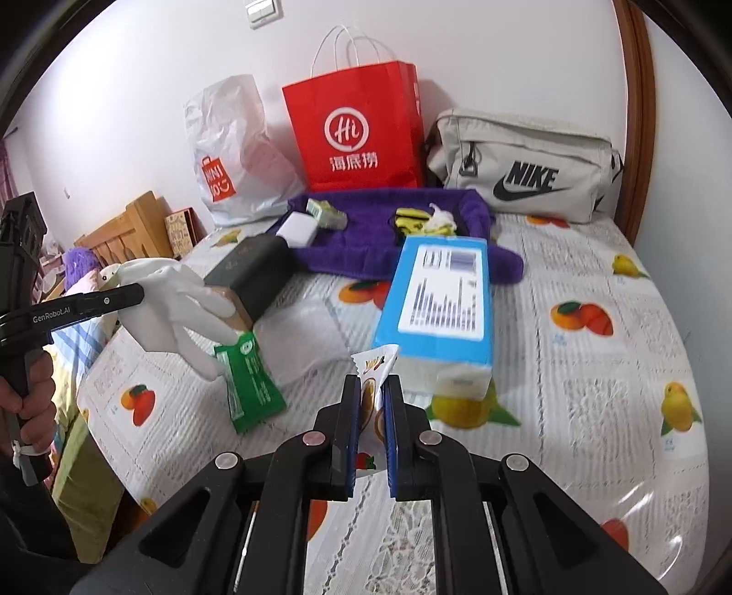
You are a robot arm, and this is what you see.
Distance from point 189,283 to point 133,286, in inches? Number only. 2.2
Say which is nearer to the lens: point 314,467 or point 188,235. point 314,467
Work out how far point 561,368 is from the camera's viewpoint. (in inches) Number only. 8.5
